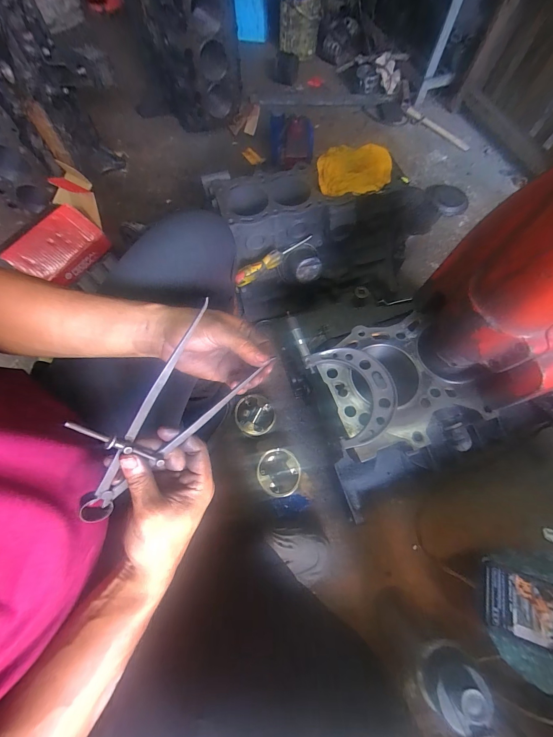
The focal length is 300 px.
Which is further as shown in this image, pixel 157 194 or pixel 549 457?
pixel 157 194

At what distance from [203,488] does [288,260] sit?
0.543 metres

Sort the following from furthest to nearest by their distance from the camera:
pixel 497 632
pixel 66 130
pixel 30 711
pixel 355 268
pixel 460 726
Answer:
pixel 66 130, pixel 355 268, pixel 497 632, pixel 460 726, pixel 30 711

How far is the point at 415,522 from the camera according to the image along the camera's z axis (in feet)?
2.089

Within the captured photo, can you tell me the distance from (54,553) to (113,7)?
2.410 meters

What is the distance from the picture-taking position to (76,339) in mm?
316

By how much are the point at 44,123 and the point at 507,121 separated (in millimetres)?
1426

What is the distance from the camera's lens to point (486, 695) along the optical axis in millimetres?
349

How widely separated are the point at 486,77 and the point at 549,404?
1.099 m

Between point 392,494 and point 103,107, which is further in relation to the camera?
point 103,107

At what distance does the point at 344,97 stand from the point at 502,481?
4.533ft

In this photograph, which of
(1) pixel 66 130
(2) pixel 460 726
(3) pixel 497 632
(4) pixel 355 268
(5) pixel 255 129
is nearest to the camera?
(2) pixel 460 726

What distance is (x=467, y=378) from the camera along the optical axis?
1.347ft

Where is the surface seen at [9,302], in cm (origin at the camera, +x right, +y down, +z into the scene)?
(-27.3, -6.9, 29.9)

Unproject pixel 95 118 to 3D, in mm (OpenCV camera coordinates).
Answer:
(-689, -957, 1090)

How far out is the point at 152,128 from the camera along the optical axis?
3.476 feet

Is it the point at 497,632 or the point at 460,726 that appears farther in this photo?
the point at 497,632

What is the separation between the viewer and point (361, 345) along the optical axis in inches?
17.03

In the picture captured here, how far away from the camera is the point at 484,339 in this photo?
0.312m

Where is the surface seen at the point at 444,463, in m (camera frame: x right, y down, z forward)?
(0.315, 0.175, 0.568)

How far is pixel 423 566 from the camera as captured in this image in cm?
61.4

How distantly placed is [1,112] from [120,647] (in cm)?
105.6

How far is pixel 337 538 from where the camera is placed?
0.629 meters
